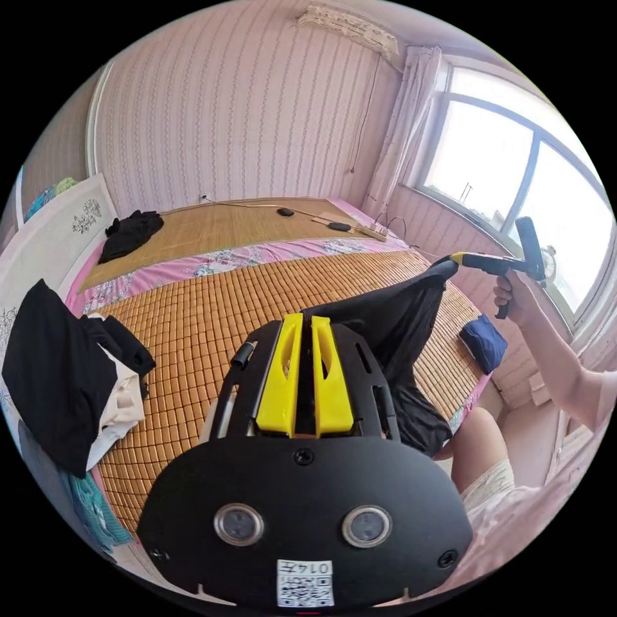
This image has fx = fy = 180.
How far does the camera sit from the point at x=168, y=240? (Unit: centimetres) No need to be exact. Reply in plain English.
From where the picture was taken, the point at x=168, y=240 is about 81 cm away.
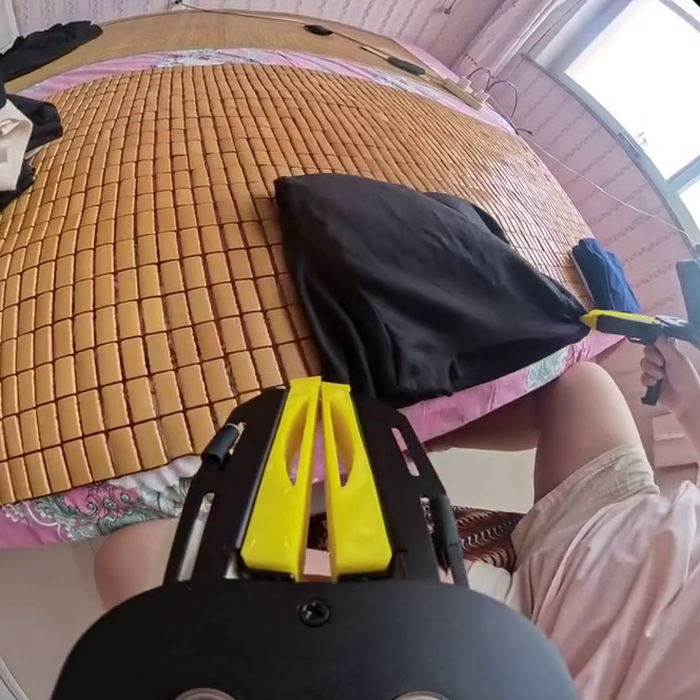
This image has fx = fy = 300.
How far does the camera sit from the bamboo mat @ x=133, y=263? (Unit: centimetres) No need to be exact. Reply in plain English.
From where the picture was taken, the bamboo mat @ x=133, y=263 is about 26 cm away.
